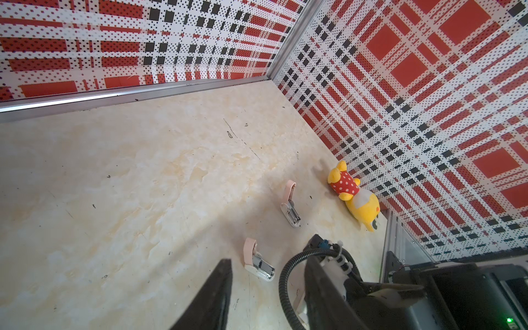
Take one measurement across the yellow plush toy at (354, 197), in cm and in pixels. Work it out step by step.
Physical size ≈ 7.3 cm
Edge pixels: (346, 205), (364, 189)
Size in the image = √((364 - 346)² + (205 - 189)²) = 24 px
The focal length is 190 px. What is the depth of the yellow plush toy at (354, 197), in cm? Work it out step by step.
Distance from the camera = focal length × physical size / size in the image = 190 × 7.3 / 24 = 57.8 cm
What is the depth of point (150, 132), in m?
0.379
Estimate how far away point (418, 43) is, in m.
0.549
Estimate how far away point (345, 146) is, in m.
0.779
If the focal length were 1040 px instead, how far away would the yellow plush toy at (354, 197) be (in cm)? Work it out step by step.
Distance from the camera = focal length × physical size / size in the image = 1040 × 7.3 / 24 = 316.3 cm
